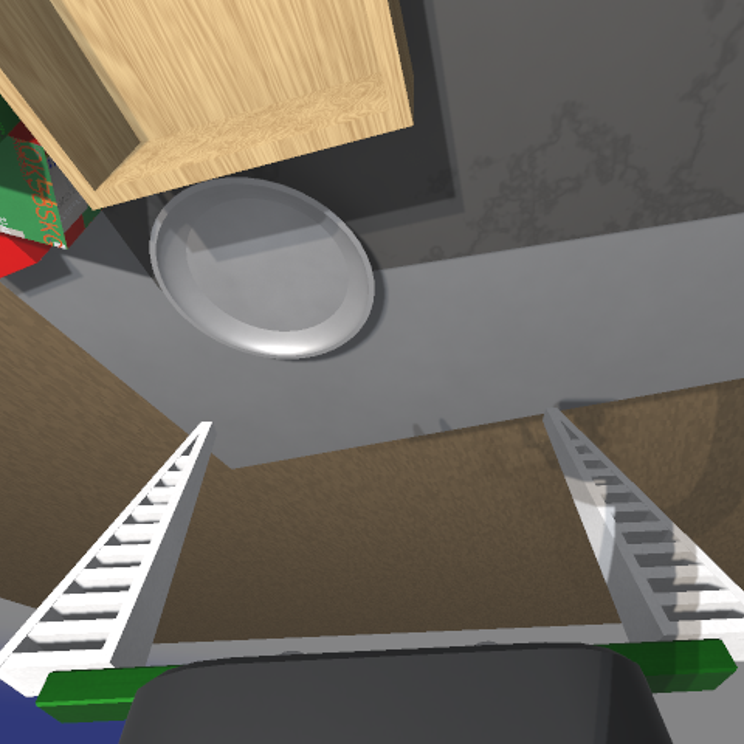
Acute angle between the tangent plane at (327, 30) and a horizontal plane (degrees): 0 degrees
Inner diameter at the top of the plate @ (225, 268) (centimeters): 15 centimetres
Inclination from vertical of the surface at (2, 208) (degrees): 90 degrees
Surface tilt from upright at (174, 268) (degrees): 56 degrees
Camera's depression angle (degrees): 41 degrees
